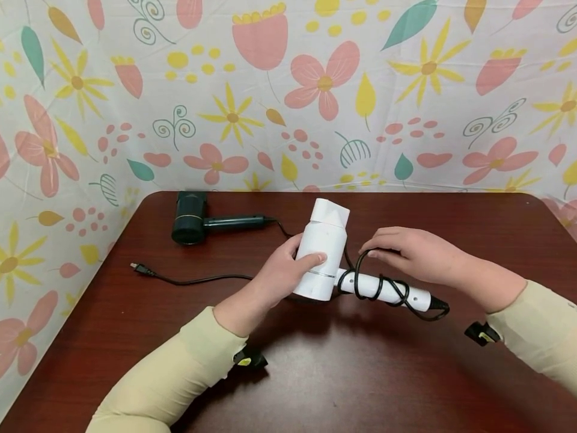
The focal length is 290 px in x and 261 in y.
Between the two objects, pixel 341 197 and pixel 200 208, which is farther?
pixel 341 197

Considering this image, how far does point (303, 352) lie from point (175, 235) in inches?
14.37

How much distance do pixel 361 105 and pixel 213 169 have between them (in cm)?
37.8

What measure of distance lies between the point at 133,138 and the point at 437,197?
0.767 m

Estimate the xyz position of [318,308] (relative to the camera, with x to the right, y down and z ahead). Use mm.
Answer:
(56, 190, 531)

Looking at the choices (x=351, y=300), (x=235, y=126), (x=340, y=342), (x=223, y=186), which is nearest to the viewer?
(x=340, y=342)

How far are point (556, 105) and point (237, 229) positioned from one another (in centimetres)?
68.3

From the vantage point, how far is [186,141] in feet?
2.110

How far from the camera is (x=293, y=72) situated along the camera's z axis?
0.498 metres

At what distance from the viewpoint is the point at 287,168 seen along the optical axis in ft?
2.276

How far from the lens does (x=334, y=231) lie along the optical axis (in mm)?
413

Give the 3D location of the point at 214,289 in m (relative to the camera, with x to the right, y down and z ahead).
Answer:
(-0.146, 0.162, 0.569)

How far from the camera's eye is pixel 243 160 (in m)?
0.679

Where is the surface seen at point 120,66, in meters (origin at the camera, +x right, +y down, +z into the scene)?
(-0.304, -0.301, 0.521)

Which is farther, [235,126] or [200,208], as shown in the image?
[200,208]

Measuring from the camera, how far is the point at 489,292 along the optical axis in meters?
0.324

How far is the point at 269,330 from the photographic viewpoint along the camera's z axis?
0.506 metres

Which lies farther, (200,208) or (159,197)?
(159,197)

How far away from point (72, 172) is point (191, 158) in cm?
24.9

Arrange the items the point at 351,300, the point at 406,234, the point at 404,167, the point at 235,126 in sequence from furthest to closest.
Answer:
the point at 404,167 > the point at 235,126 > the point at 351,300 > the point at 406,234

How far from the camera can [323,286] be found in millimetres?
401

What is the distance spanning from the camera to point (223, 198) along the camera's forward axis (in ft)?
2.573

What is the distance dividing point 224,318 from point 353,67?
1.617 ft
